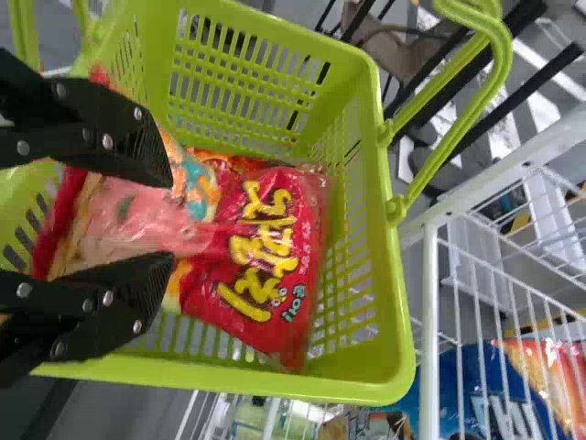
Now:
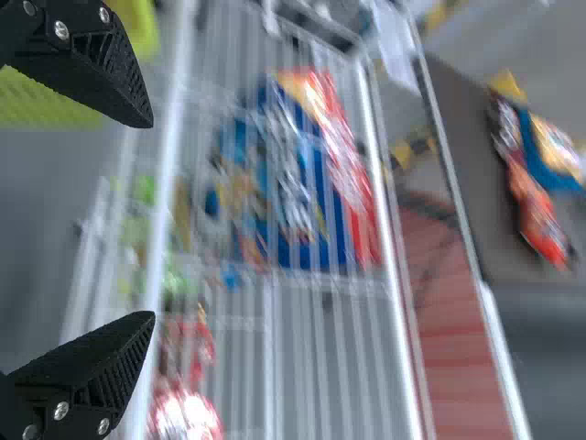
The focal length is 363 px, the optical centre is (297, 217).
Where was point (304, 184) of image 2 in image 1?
out of view
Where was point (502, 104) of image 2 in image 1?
out of view
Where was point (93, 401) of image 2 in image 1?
on the gripper
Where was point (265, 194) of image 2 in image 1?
out of view
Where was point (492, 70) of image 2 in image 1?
out of view
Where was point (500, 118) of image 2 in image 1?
out of view
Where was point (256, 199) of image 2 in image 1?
out of view
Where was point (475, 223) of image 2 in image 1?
out of view
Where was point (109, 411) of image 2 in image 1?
on the gripper
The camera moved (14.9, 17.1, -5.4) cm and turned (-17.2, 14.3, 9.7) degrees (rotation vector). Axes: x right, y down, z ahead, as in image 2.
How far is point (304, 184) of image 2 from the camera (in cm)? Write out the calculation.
In image 1: out of view, so can't triangulate
Depth: about 43.1 cm
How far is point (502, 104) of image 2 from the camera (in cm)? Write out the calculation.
In image 1: out of view, so can't triangulate
Depth: about 122.4 cm
